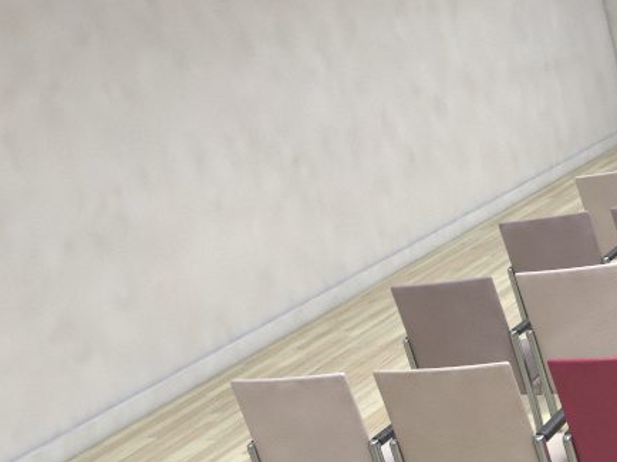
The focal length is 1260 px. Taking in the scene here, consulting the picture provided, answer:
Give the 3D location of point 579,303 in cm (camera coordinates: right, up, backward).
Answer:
(101, -27, -496)

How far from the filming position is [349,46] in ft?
35.5

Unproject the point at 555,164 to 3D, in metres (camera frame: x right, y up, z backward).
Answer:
(2.73, 0.76, -14.55)

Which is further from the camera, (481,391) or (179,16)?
(179,16)

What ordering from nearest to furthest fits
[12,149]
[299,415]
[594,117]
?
[299,415]
[12,149]
[594,117]

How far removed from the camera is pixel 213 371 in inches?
333

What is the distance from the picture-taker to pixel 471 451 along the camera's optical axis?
395 cm

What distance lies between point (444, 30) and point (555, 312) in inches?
309

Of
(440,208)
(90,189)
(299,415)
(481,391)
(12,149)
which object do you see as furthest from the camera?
(440,208)

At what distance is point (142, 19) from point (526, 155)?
21.3 feet

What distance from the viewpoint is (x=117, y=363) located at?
7718mm

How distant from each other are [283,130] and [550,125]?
5694 mm

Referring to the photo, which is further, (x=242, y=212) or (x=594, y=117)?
(x=594, y=117)

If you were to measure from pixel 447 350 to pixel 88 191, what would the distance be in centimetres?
312

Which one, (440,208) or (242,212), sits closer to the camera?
(242,212)

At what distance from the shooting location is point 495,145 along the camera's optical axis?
13.2 meters

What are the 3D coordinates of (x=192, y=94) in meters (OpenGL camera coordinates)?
(-0.81, 0.95, -8.76)

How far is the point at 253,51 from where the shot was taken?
9512 mm

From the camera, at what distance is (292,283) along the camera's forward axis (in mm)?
9538

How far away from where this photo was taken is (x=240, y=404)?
4.32m

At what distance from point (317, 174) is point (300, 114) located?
495 mm

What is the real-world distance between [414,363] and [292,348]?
3.38m

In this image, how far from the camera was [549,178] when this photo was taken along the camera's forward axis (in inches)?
558
